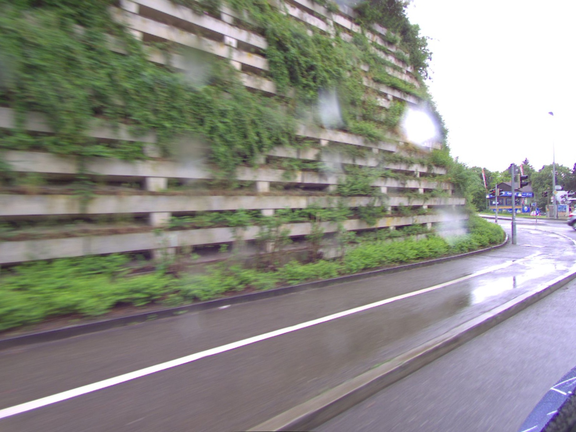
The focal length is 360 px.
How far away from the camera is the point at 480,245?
12.6 meters

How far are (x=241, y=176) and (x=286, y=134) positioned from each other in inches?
66.3

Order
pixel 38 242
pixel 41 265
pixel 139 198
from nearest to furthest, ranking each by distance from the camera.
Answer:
pixel 38 242 < pixel 41 265 < pixel 139 198

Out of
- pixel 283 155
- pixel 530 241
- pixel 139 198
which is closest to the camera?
pixel 139 198

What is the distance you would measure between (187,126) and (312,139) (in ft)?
11.0

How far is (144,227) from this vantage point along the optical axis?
5757mm

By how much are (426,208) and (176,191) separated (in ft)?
28.7

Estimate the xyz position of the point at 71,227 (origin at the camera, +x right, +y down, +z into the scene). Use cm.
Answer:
(-317, 16, 512)

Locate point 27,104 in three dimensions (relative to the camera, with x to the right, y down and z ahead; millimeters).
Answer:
(-3937, -1621, 5239)

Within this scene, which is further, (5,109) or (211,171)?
(211,171)

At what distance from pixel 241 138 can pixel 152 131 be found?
6.07 ft

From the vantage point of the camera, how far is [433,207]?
12.2 meters

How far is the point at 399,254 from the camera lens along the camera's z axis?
9.29 metres

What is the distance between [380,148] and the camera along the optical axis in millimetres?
11228

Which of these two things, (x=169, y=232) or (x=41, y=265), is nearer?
(x=41, y=265)

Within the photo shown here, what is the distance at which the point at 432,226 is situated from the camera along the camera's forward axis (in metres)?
12.3

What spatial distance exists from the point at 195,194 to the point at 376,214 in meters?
5.30

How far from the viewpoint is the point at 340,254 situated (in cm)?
813

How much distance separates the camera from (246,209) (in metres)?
6.18

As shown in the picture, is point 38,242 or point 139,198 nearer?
point 38,242

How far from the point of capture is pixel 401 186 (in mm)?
11886

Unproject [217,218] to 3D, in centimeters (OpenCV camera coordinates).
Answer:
(-134, 5, 675)

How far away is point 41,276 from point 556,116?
1706 inches
